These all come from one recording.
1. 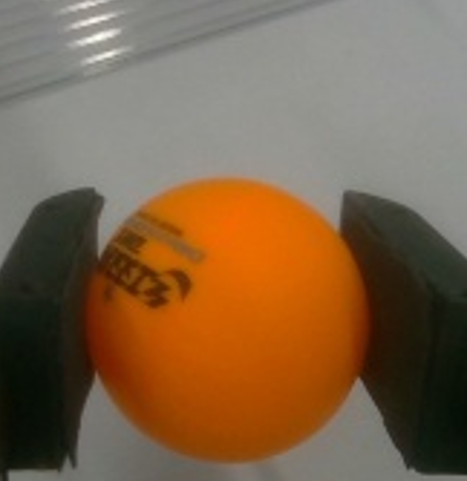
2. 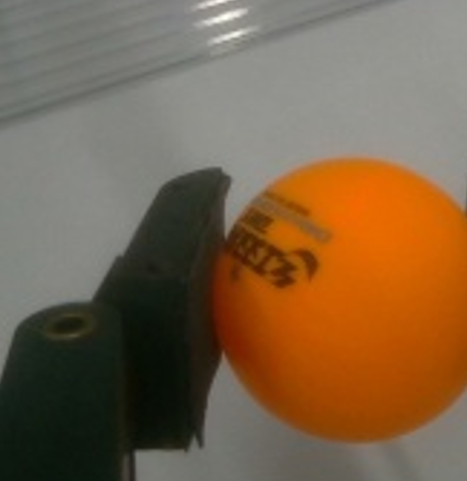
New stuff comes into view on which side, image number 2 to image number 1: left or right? right
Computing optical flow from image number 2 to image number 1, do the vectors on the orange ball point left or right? left
